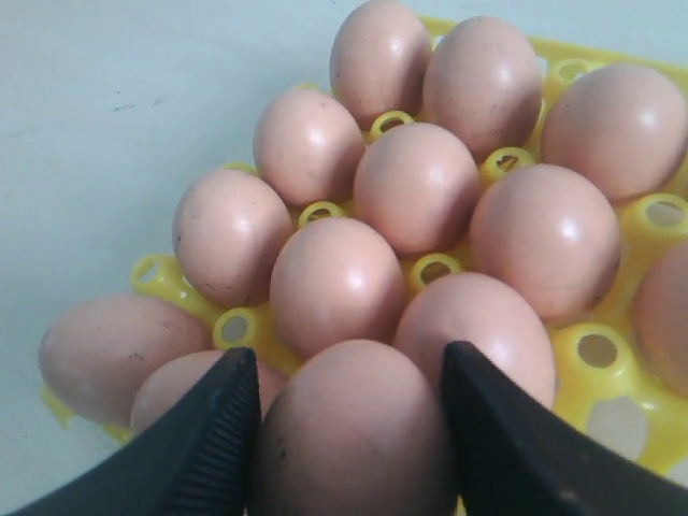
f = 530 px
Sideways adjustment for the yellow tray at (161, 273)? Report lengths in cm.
Left: 6.6 centimetres.

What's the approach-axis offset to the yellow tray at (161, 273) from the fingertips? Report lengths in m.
0.075 metres.

